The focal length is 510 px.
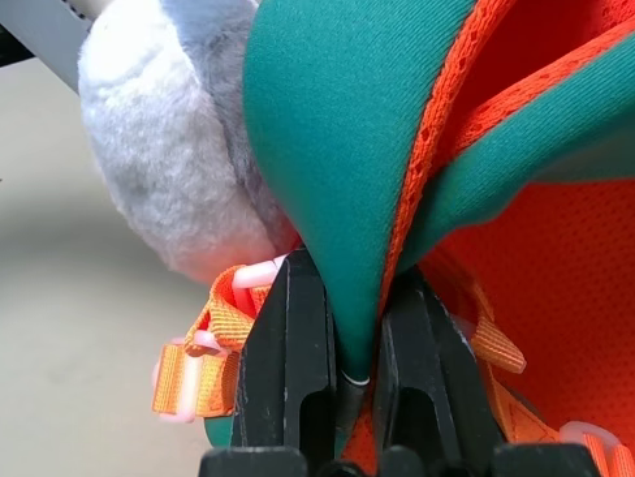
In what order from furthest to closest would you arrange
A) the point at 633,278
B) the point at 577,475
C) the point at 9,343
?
the point at 9,343, the point at 633,278, the point at 577,475

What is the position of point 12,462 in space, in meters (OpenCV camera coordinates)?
(-0.156, 0.114, 0.259)

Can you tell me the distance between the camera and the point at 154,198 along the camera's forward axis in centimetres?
13.5

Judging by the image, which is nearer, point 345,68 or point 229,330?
point 345,68

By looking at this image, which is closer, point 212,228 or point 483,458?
point 483,458

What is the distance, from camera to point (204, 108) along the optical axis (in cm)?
12.5

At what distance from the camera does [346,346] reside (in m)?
0.095

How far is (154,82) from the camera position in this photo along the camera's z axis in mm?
125

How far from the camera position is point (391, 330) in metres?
0.089

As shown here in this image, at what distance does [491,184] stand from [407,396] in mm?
34

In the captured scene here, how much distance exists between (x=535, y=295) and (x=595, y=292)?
17 mm

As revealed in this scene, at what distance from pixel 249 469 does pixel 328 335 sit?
1.24 inches

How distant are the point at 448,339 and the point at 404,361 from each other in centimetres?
1.0

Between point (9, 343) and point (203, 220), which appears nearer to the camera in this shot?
point (203, 220)

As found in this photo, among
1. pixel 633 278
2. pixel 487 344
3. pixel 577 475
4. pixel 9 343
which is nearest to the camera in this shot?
pixel 577 475

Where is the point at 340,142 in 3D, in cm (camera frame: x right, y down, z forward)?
(0.3, -1.5, 8.0)

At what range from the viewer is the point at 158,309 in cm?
34.2

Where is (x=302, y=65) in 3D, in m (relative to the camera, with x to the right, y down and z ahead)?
(-0.002, -0.027, 0.081)

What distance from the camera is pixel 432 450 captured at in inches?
2.90

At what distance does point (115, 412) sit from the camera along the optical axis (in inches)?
11.10

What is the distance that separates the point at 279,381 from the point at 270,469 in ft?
0.062

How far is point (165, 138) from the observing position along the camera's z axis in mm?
127

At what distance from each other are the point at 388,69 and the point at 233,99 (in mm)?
63
